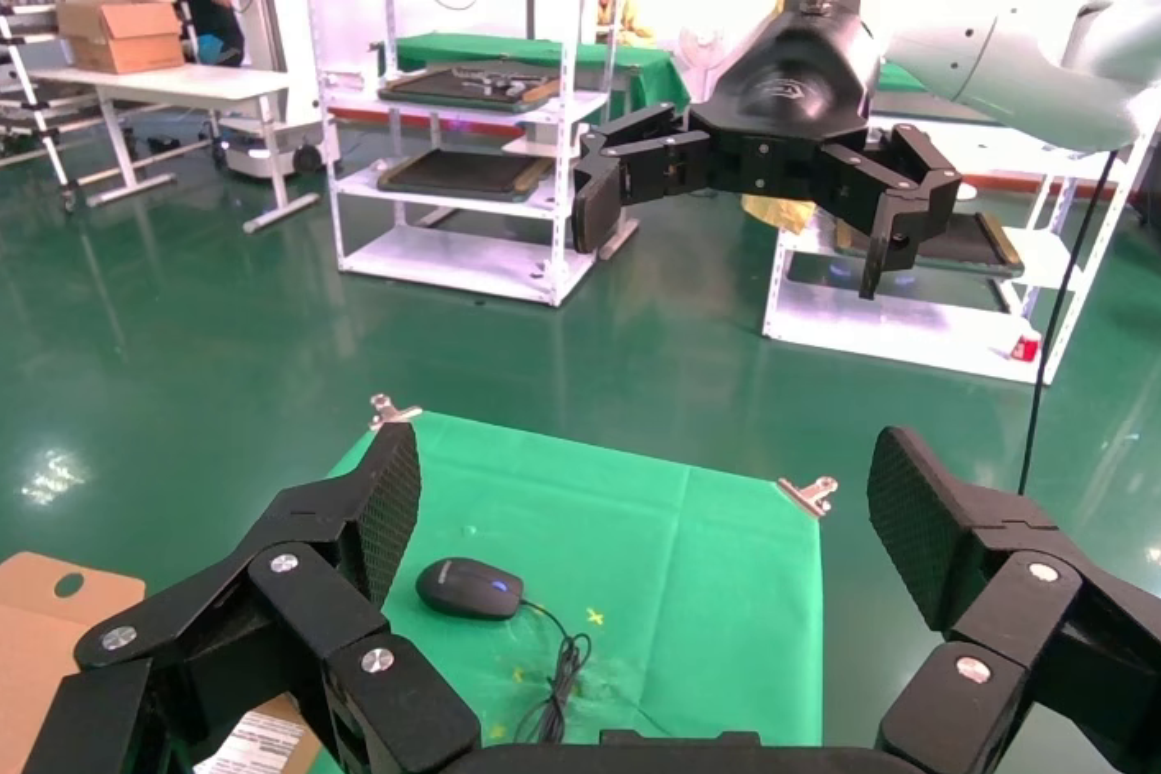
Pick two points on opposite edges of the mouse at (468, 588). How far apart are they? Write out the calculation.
Physical span ~ 5.6 cm
Edge pixels: (462, 616), (476, 560)
Span in pixels = sqrt((476 - 462)**2 + (616 - 560)**2) = 58 px
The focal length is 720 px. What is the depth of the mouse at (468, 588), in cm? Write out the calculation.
Depth = focal length * physical span / span in pixels = 720 * 5.6 / 58 = 69.5 cm
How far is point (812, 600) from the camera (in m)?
0.76
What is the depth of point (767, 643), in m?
0.71
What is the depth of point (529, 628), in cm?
70.6
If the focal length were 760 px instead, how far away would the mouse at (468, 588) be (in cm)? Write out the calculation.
Depth = focal length * physical span / span in pixels = 760 * 5.6 / 58 = 73.4 cm
